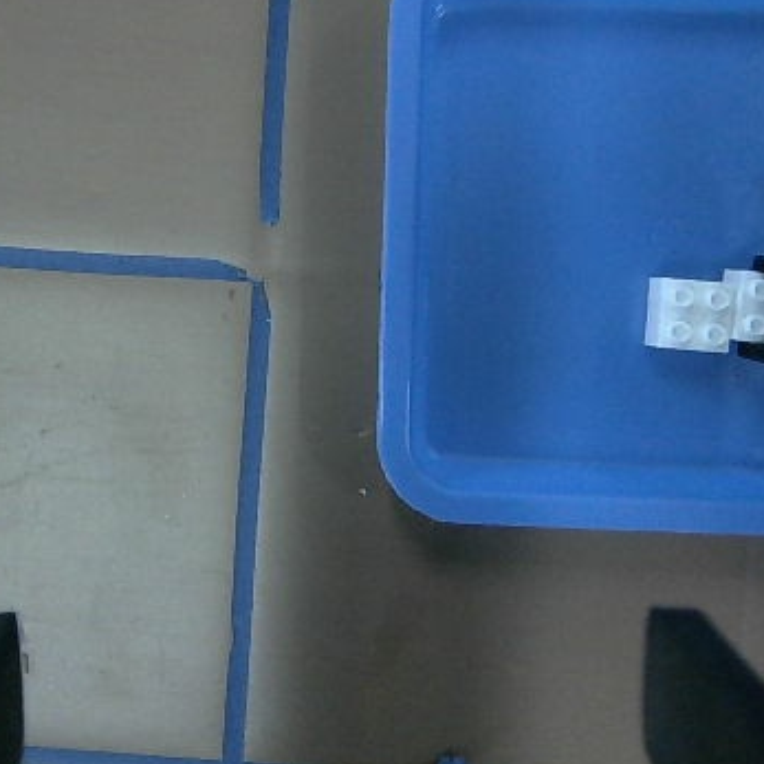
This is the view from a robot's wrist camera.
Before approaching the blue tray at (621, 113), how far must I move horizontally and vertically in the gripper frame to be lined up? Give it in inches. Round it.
right by 6 in; up by 3 in
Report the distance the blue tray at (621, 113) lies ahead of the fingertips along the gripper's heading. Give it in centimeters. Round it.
around 34 cm
